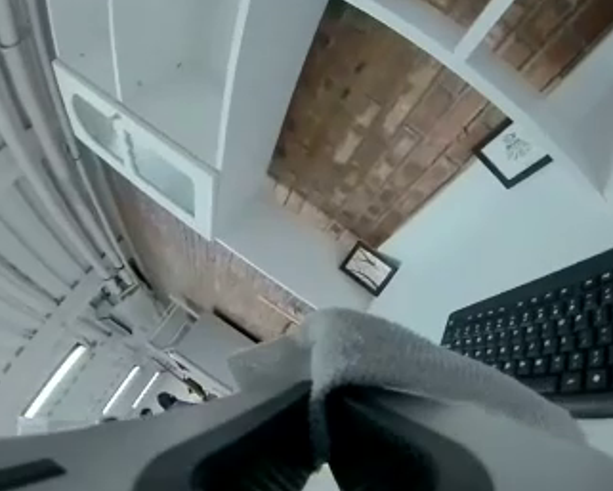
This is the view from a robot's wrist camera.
Question: I'd like the distance from the camera to the surface at (570, 232). Report lengths in centimetres.
Answer: 28.5 centimeters

Question: Check which of the pale grey cloth at (419, 354) and the surface at (201, 371) is farther from the camera.
Answer: the surface at (201, 371)

Question: please estimate depth for the surface at (201, 300)
Report lengths in centimetres.
Answer: 278.8 centimeters

Question: The surface at (327, 136) vs the surface at (415, 375), which is nearer the lens?
Answer: the surface at (415, 375)

Question: Could you estimate how far the surface at (84, 65) is from the camera? Report lengths in centimetres.
Answer: 63.6 centimeters

Question: Is the surface at (212, 295) more distant from the camera than 390 centimeters? Write 1 for yes and 0 for no.
Answer: 0

Question: If I drew a straight line from the surface at (570, 232) to the pale grey cloth at (419, 354), how long would it be? Report lengths in centimetres.
Answer: 34.7 centimeters

